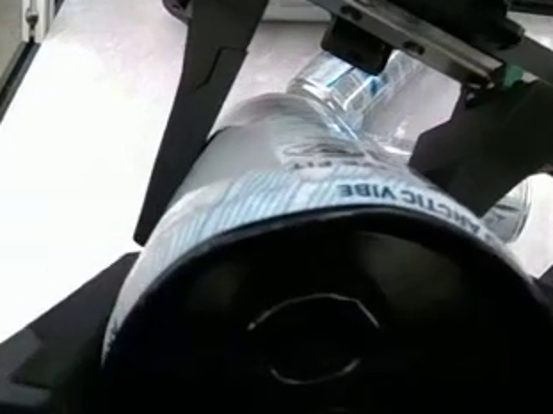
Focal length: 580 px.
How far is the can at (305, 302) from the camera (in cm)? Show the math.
True size ~ 5.3 cm
Edges: (116, 306), (537, 298)
Size in the image = sqrt((537 - 116)**2 + (306 - 298)**2) = 421 px
Depth = focal length * true size / size in the image = 580 * 5.3 / 421 = 7.3 cm
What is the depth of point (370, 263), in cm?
7.2
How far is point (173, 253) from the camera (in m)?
0.072
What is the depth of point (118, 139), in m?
0.423
